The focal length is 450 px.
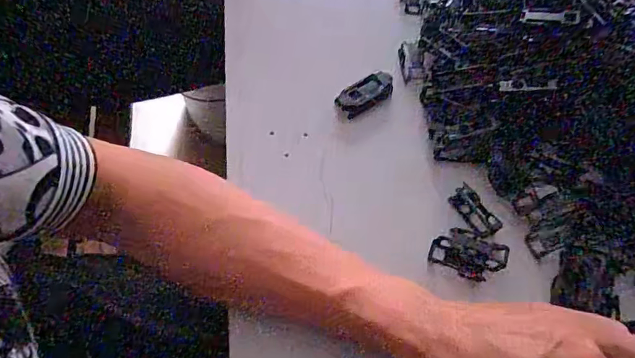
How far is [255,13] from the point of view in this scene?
0.54 meters

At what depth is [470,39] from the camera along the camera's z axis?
0.37m

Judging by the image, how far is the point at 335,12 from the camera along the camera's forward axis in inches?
19.81

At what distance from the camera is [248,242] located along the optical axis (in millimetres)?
268

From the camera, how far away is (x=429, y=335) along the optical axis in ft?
0.83

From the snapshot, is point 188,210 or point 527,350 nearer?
point 527,350

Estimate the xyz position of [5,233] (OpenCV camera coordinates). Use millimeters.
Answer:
(-161, 28, 230)

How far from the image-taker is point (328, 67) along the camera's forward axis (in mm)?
572

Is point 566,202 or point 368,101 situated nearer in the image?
point 566,202

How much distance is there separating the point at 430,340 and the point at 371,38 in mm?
363

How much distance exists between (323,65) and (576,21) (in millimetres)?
296

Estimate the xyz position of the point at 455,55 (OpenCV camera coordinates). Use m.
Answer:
(0.113, -0.101, 0.372)

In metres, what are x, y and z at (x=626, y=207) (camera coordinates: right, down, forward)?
(0.217, 0.020, 0.324)

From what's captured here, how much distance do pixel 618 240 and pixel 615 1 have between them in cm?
17.9

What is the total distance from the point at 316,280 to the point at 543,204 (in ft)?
0.60

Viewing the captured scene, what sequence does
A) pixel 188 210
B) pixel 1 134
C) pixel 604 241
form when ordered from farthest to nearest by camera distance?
pixel 604 241
pixel 188 210
pixel 1 134

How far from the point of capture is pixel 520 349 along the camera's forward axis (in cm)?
24.2

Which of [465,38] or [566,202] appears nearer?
[566,202]

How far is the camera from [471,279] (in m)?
0.32

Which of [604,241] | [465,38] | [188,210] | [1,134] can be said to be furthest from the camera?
[465,38]

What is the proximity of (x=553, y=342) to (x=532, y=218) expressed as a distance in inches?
4.50

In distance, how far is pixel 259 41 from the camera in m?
0.58

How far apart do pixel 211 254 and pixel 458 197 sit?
18.6cm
